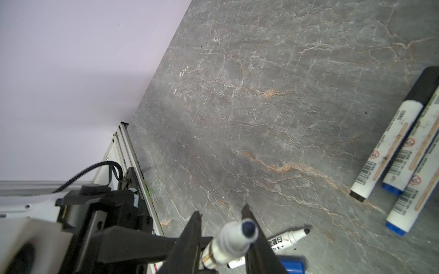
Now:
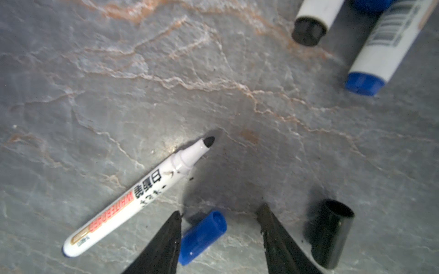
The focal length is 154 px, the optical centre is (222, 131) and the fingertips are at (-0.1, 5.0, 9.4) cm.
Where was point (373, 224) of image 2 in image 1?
out of view
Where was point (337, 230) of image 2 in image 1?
out of view
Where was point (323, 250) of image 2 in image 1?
out of view
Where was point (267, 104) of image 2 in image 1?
[340, 222]
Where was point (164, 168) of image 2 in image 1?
[284, 236]
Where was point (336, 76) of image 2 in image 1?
[381, 218]
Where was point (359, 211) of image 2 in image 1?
out of view
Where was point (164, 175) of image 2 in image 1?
[283, 240]
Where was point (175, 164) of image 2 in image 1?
[289, 236]
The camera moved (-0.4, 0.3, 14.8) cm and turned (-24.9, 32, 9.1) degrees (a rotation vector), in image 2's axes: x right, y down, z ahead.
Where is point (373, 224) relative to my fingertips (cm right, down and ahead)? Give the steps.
Same point in image 1: out of view, so can't triangulate
Estimated depth ≈ 9.1 cm
Right of the camera ≈ 8.9 cm
Down from the camera ≈ 5.2 cm
Offset = (right, down, depth) − fingertips = (8.9, 5.2, 9.1) − (-0.1, 5.0, 9.4) = (9.0, 0.2, -0.3) cm
Between the fingers? no
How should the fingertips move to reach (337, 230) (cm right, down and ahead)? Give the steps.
Same point in image 1: out of view, so can't triangulate
Estimated depth ≈ 8.0 cm
Right of the camera ≈ 6.0 cm
Down from the camera ≈ 4.8 cm
Offset = (right, down, depth) − fingertips = (6.0, 4.8, 8.0) − (-0.1, 5.0, 9.4) = (6.1, -0.2, -1.4) cm
Between the fingers? no
